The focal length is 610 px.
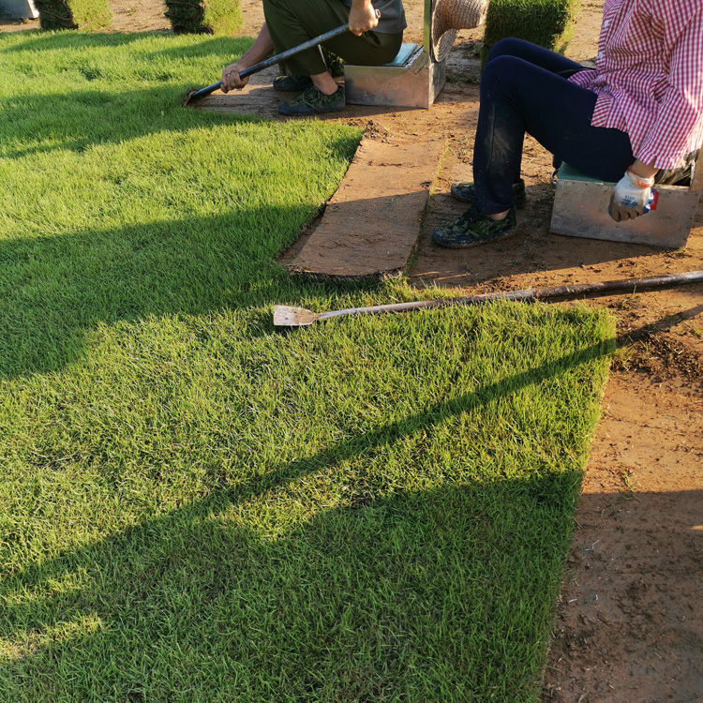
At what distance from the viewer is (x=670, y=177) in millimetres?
3041

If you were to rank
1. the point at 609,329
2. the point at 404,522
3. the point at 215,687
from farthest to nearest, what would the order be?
the point at 609,329
the point at 404,522
the point at 215,687

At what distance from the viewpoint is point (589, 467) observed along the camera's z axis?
2.21 m

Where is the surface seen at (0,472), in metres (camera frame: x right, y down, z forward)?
(-1.32, 0.46, 2.31)

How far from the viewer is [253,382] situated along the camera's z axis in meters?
2.61

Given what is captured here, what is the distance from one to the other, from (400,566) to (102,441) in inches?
50.2

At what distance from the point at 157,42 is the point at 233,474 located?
655 centimetres

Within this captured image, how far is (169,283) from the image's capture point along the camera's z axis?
3.23m

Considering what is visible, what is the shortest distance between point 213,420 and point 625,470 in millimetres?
1555

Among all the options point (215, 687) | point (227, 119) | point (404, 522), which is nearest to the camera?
point (215, 687)

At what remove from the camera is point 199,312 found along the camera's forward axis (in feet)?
9.89

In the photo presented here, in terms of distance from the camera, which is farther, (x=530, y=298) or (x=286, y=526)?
(x=530, y=298)

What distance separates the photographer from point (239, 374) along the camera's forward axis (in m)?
2.64

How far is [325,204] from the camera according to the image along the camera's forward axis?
3881mm

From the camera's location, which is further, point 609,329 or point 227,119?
point 227,119

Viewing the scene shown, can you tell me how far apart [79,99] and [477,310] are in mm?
4771

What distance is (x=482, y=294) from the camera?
2.94m

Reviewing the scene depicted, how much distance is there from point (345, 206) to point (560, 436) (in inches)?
81.1

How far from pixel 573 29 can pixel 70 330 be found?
6070 mm

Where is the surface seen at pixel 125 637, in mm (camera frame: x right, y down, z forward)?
(-655, 828, 1775)

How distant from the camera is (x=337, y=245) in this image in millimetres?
3361

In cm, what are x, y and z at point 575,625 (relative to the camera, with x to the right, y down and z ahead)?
(64, 78, 175)

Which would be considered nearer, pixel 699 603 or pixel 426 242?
pixel 699 603
